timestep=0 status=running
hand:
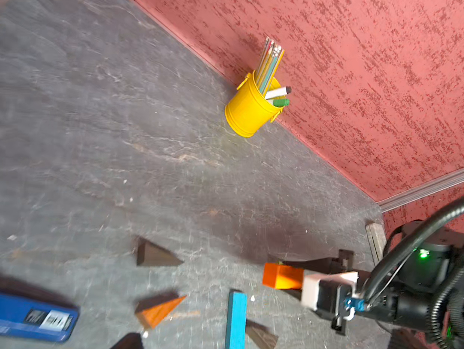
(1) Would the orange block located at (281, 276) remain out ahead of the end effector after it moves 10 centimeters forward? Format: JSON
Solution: {"value": true}
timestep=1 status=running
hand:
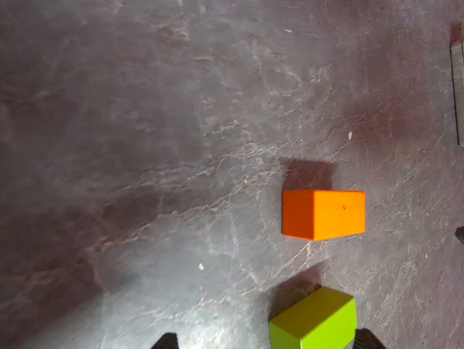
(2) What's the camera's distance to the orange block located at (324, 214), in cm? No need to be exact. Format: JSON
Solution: {"value_cm": 16}
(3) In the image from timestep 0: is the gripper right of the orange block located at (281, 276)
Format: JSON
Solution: {"value": false}
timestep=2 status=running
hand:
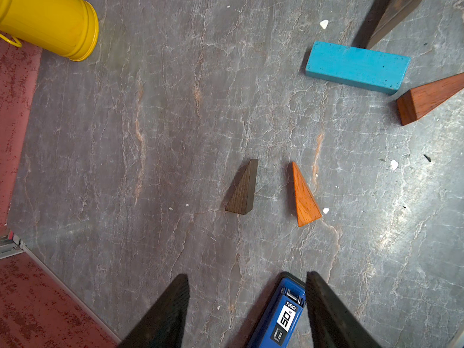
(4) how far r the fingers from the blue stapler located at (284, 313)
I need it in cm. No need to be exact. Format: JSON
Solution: {"value_cm": 14}
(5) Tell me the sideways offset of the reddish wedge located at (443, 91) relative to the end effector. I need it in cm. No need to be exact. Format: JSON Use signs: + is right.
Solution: {"right_cm": 16}
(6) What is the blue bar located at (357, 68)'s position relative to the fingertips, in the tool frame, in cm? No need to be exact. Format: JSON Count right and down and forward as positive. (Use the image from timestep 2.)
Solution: {"right_cm": 11, "down_cm": -8, "forward_cm": 15}
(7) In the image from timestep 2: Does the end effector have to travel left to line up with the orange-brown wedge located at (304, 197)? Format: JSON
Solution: {"value": false}
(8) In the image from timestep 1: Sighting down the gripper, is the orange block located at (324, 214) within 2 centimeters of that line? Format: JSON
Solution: {"value": false}
